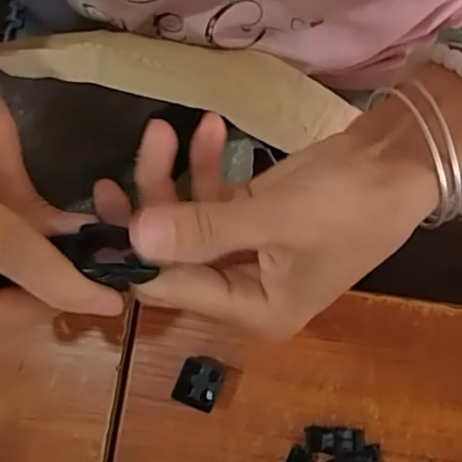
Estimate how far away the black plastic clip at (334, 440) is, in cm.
26.7
